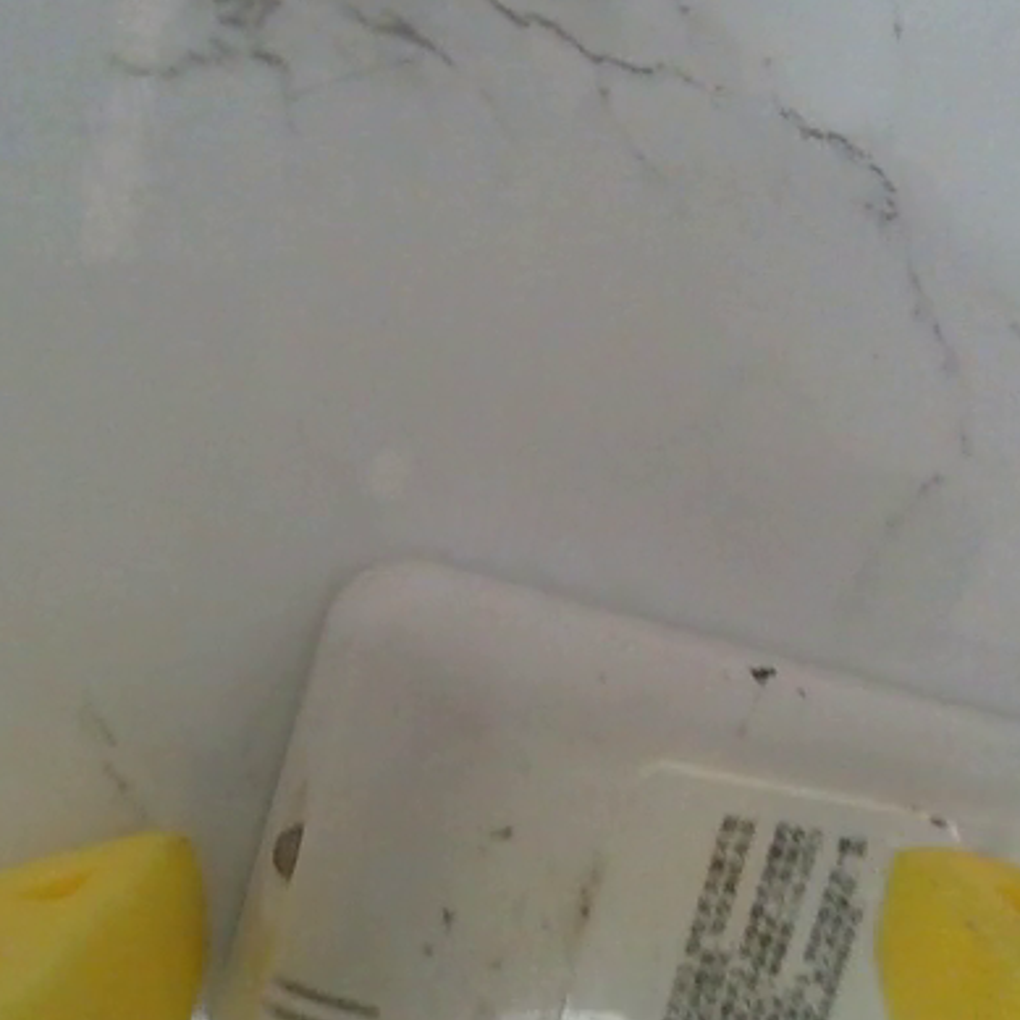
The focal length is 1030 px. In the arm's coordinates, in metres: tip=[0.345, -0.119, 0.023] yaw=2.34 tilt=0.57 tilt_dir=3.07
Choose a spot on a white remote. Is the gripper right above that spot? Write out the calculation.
White remote: at (489, 845)
Going straight down, the gripper lands at: (544, 895)
Error right in the image ≈ -0.008 m
Error up in the image ≈ 0.008 m
Image right, in the arm's axes = (cos(yaw), sin(yaw)) = (cos(2.34), sin(2.34)) = (-0.696, 0.718)
Image up, in the arm's axes = (-sin(yaw), cos(yaw)) = (-0.718, -0.696)
Move = error right × image right + error up × image up = -0.008 × (-0.696, 0.718) + 0.008 × (-0.718, -0.696) = (0.000, -0.011) m
Target = tip + move = (0.345, -0.119) + (0.000, -0.011) = (0.345, -0.130) m
Distance to move = √(0.000² + (-0.011)²) = 0.011 m
Lined up (within 0.02 m)? 0.011 < 0.02, so yes
